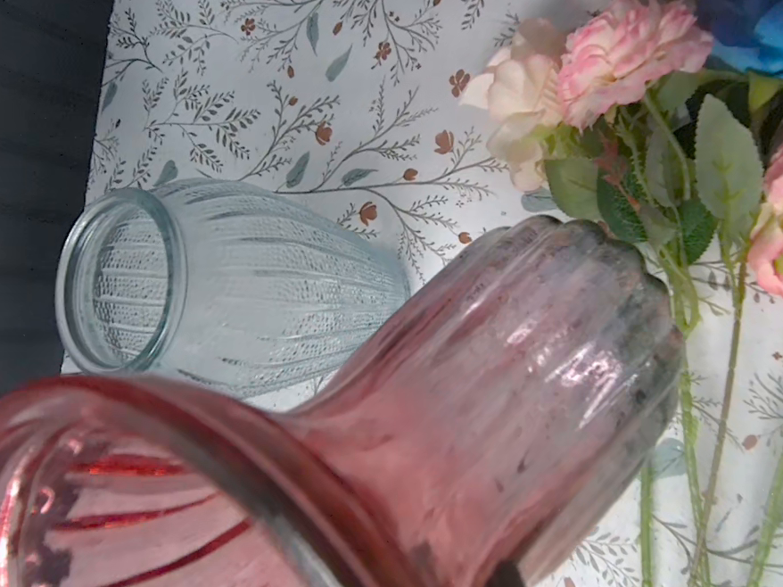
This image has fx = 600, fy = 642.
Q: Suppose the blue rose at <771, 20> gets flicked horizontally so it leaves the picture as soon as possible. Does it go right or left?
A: right
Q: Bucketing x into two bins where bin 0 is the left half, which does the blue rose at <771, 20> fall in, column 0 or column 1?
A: column 1
